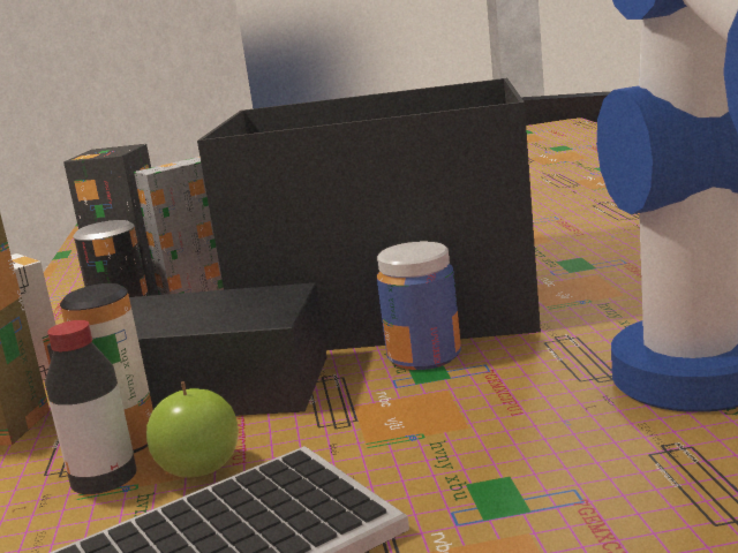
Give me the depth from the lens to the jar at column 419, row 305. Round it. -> 0.80 meters
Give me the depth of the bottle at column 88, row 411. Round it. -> 0.67 meters
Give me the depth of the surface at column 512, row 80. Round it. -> 2.76 meters
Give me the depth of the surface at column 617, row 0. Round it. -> 0.65 meters
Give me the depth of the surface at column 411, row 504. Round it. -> 0.62 meters
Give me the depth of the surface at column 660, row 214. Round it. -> 0.68 meters
